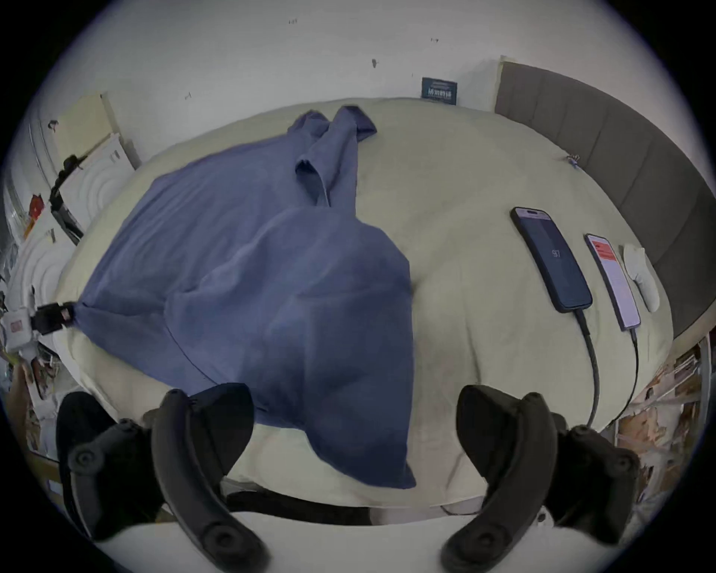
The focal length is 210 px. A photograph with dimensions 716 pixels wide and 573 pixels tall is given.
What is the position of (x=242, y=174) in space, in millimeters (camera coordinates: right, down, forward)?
(-196, -191, 291)

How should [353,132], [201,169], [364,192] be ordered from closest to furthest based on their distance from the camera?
[364,192], [353,132], [201,169]

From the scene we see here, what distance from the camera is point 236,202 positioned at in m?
0.245

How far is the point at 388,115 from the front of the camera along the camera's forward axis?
444 mm

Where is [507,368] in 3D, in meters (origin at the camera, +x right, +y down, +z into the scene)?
(0.116, 0.063, 0.131)

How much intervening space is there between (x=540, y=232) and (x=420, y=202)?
160 millimetres

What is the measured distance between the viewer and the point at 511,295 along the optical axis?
16.2 centimetres

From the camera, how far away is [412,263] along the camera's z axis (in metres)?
0.182

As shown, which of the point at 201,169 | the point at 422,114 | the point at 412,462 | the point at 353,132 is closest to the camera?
the point at 412,462

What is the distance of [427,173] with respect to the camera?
258mm

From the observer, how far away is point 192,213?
0.245m

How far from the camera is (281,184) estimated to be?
0.827ft

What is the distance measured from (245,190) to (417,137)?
327 millimetres

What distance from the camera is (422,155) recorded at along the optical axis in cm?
29.0

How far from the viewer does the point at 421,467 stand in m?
0.103

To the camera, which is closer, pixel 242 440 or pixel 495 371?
pixel 242 440

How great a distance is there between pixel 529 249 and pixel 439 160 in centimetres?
19.4

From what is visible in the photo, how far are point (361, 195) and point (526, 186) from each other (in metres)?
0.276

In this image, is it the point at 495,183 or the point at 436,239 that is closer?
the point at 436,239

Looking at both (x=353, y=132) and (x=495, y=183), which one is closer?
(x=495, y=183)

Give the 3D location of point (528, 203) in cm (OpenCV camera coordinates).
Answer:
(24.8, -12.2, 22.7)

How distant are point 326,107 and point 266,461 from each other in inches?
36.06

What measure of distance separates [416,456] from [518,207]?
299 mm
